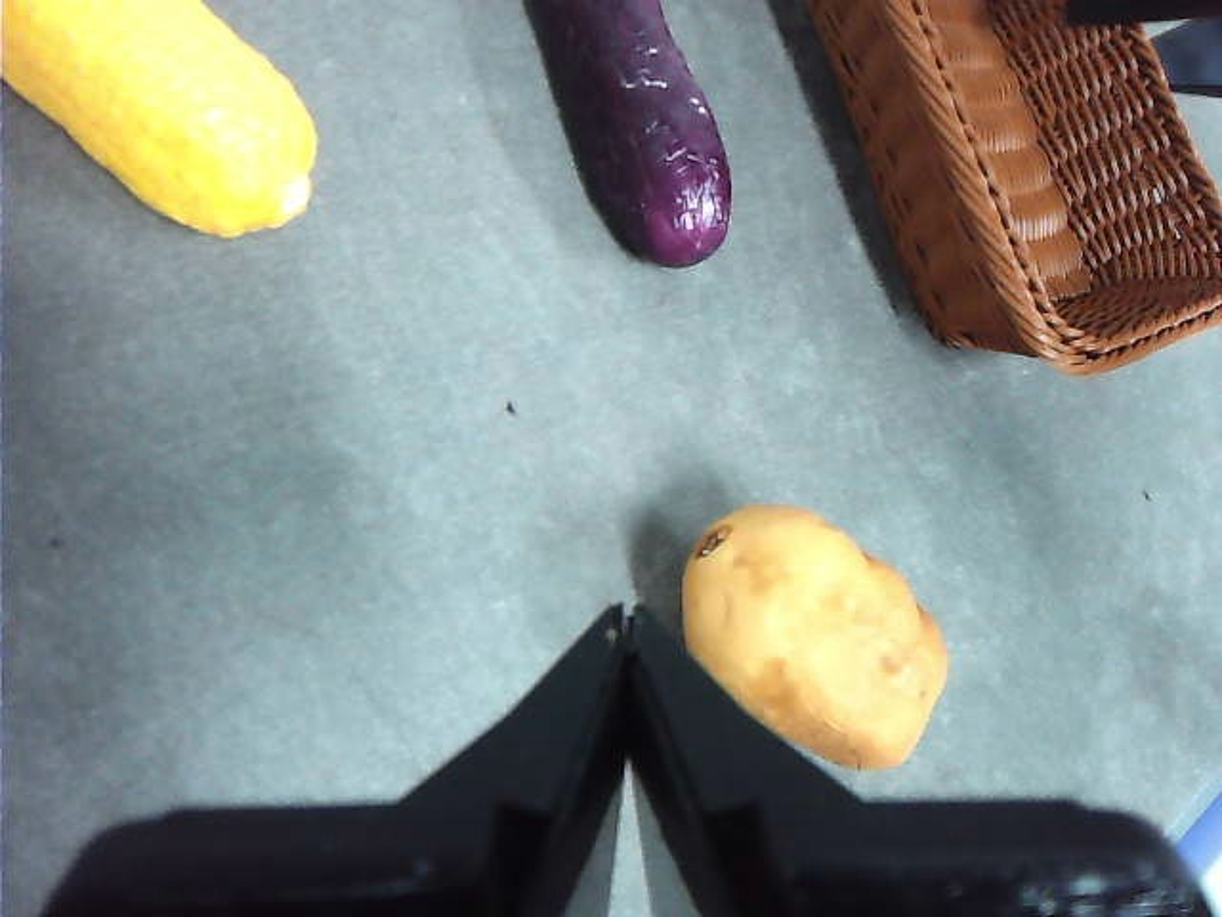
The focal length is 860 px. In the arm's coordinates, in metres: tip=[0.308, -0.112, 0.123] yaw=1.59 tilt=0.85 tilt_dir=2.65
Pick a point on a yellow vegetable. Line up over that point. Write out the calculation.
Yellow vegetable: pixel (808, 629)
Where the gripper would land: (412, 698)
Error right in the image ~ 0.090 m
Error up in the image ~ 0.016 m
Image right, in the arm's axes = (cos(yaw), sin(yaw)) = (cos(1.59), sin(1.59)) = (-0.019, 1.000)
Image up, in the arm's axes = (-sin(yaw), cos(yaw)) = (-1.000, -0.019)
Move = error right * image right + error up * image up = 0.090 * (-0.019, 1.000) + 0.016 * (-1.000, -0.019) = (-0.018, 0.090) m
New position = tip + move = (0.308, -0.112) + (-0.018, 0.090) = (0.290, -0.022) m
Distance to move = sqrt((-0.018)**2 + 0.090**2) = 0.092 m
Lined up already (within 0.02 m)? 0.092 >= 0.02, so no
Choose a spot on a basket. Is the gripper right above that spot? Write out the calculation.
Basket: pixel (1051, 195)
Where the gripper would land: (412, 698)
Error right in the image ~ 0.308 m
Error up in the image ~ 0.261 m
Image right, in the arm's axes = (cos(yaw), sin(yaw)) = (cos(1.59), sin(1.59)) = (-0.019, 1.000)
Image up, in the arm's axes = (-sin(yaw), cos(yaw)) = (-1.000, -0.019)
Move = error right * image right + error up * image up = 0.308 * (-0.019, 1.000) + 0.261 * (-1.000, -0.019) = (-0.267, 0.303) m
New position = tip + move = (0.308, -0.112) + (-0.267, 0.303) = (0.041, 0.191) m
Distance to move = sqrt((-0.267)**2 + 0.303**2) = 0.404 m
Lined up (within 0.02 m)? 0.404 >= 0.02, so no
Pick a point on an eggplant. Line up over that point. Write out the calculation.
Eggplant: pixel (631, 100)
Where the gripper would land: (412, 698)
Error right in the image ~ 0.045 m
Error up in the image ~ 0.183 m
Image right, in the arm's axes = (cos(yaw), sin(yaw)) = (cos(1.59), sin(1.59)) = (-0.019, 1.000)
Image up, in the arm's axes = (-sin(yaw), cos(yaw)) = (-1.000, -0.019)
Move = error right * image right + error up * image up = 0.045 * (-0.019, 1.000) + 0.183 * (-1.000, -0.019) = (-0.184, 0.042) m
New position = tip + move = (0.308, -0.112) + (-0.184, 0.042) = (0.124, -0.070) m
Distance to move = sqrt((-0.184)**2 + 0.042**2) = 0.189 m
Lined up already (within 0.02 m)? 0.189 >= 0.02, so no
